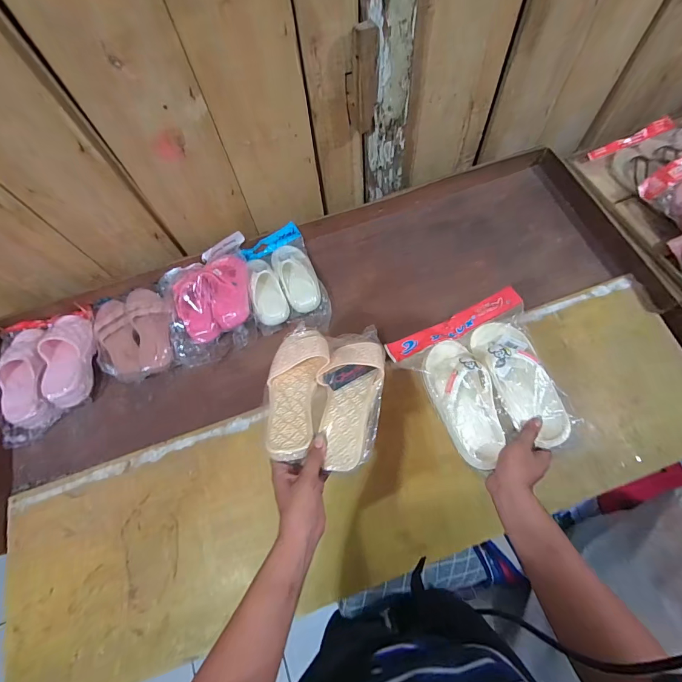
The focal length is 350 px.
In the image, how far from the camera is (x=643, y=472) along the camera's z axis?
690 millimetres

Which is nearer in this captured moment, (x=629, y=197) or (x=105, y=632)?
(x=105, y=632)

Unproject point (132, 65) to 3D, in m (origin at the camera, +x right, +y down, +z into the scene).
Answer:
(-0.342, -0.453, 0.577)

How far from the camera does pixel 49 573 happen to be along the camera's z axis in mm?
675

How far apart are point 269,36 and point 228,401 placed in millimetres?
727

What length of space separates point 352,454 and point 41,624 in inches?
27.36

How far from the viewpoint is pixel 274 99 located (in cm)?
70.1

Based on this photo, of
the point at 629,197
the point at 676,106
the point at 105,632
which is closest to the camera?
the point at 105,632

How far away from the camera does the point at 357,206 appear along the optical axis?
0.993 m

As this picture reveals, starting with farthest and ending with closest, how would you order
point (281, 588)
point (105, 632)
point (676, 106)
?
point (676, 106) > point (105, 632) > point (281, 588)

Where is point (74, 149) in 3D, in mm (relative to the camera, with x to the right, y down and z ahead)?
(-496, -355, 653)

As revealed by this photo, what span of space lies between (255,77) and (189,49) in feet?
0.382

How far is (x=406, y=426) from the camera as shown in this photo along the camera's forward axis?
73.7cm

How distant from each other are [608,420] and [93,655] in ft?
3.558

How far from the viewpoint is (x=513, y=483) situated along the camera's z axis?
0.465 meters

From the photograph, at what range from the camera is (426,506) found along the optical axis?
2.284 ft

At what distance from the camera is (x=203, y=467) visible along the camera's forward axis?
73.5 cm

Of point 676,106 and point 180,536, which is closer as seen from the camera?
point 180,536

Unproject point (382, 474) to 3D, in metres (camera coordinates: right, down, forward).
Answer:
(0.084, 0.272, 0.714)

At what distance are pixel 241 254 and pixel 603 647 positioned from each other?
91.6cm

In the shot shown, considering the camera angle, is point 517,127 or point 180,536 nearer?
point 180,536

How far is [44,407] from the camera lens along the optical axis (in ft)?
2.507

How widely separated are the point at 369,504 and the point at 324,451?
30.2 centimetres
